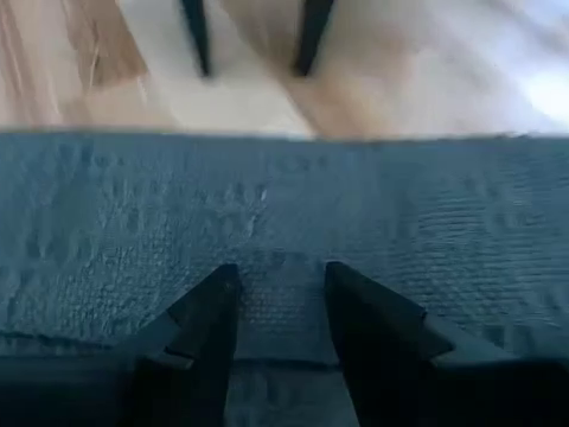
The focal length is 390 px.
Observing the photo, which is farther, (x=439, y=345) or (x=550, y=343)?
(x=550, y=343)

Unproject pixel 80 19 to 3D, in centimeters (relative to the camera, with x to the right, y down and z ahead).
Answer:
(-9.4, -8.9, 16.8)

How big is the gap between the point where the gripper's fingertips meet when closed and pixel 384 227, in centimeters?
3.4

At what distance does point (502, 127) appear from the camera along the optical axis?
0.144 m

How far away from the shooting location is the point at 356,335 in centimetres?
8.5

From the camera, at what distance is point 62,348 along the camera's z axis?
99 millimetres

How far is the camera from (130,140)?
5.02 inches

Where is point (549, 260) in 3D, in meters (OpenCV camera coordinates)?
(0.074, 0.013, 0.114)

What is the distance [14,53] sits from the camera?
0.154 meters

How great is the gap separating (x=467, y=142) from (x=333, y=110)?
0.155ft

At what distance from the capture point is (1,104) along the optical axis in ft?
0.467

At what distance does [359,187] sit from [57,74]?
0.131 metres

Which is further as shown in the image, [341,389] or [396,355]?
[341,389]

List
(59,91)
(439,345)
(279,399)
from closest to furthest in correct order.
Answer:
(439,345)
(279,399)
(59,91)

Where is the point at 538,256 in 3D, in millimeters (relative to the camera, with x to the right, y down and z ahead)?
(72, 12, 114)

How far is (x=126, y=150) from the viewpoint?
125mm

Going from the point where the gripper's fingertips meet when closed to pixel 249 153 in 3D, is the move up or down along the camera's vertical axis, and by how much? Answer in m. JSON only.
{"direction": "up", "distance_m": 0.040}

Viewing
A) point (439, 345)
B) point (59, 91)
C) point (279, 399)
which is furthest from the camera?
point (59, 91)

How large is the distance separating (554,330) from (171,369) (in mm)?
105

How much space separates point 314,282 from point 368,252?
0.060 feet

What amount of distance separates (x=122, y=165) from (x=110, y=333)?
0.177 feet

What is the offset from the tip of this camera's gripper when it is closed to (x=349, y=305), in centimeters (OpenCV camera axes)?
(1.4, 0.1, -2.2)

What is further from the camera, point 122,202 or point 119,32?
point 119,32

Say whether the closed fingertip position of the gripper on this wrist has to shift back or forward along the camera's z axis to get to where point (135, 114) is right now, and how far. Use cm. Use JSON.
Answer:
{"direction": "forward", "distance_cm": 3.5}

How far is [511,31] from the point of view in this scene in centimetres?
16.7

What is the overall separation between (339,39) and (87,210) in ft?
0.399

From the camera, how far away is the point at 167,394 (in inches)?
1.64
